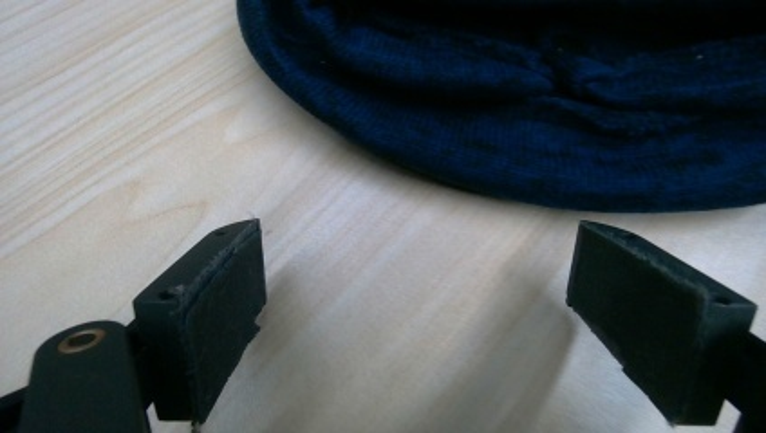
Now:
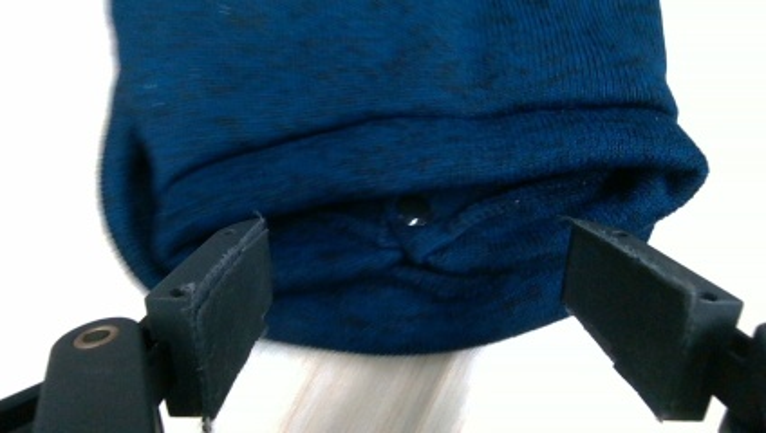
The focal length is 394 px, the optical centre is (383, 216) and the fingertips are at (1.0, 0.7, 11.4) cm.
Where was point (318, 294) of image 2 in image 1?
[445, 114]
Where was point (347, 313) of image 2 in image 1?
[475, 137]
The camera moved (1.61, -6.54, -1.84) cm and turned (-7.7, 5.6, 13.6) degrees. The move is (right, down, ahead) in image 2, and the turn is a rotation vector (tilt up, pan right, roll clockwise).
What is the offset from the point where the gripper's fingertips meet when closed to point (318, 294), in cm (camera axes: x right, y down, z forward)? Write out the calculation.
In image 1: (445, 114)
Lens distortion: small
Corrected for the turn = (445, 114) rotated by (7.7, -5.6, -13.6) degrees = (375, 49)
Disparity in y = 49 - 294 = -245 px
Pixels from centre = 49 - 216 = -167 px
Depth = (focal length * move down - pixels from centre * move ahead) / disparity = (394 * (-6.54) - (-167) * (-1.84)) / (-245) = (-2576.76 - 307.28) / (-245) = -2884.04 / (-245) = 11.8 cm
Right of the camera = (x - centre x) * depth / focal length = (318 - 383) * 11.8 / 394 = -1.9 cm
Down from the camera = (y - centre y) * depth / focal length = (294 - 216) * 11.8 / 394 = 2.3 cm
Offset = (right, down, depth) - fingertips = (-1.9, 2.3, 11.8) - (1.0, 0.7, 11.4) = (-2.9, 1.6, 0.4) cm
Between the fingers? maybe
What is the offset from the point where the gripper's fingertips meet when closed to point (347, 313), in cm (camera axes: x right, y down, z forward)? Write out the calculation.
In image 1: (475, 137)
Lens distortion: small
Corrected for the turn = (475, 137) rotated by (7.7, -5.6, -13.6) degrees = (410, 67)
Disparity in y = 67 - 313 = -246 px
Pixels from centre = 67 - 216 = -149 px
Depth = (focal length * move down - pixels from centre * move ahead) / disparity = (394 * (-6.54) - (-149) * (-1.84)) / (-246) = (-2576.76 - 274.16) / (-246) = -2850.92 / (-246) = 11.6 cm
Right of the camera = (x - centre x) * depth / focal length = (347 - 383) * 11.6 / 394 = -1.1 cm
Down from the camera = (y - centre y) * depth / focal length = (313 - 216) * 11.6 / 394 = 2.9 cm
Offset = (right, down, depth) - fingertips = (-1.1, 2.9, 11.6) - (1.0, 0.7, 11.4) = (-2.1, 2.2, 0.2) cm
Between the fingers? no
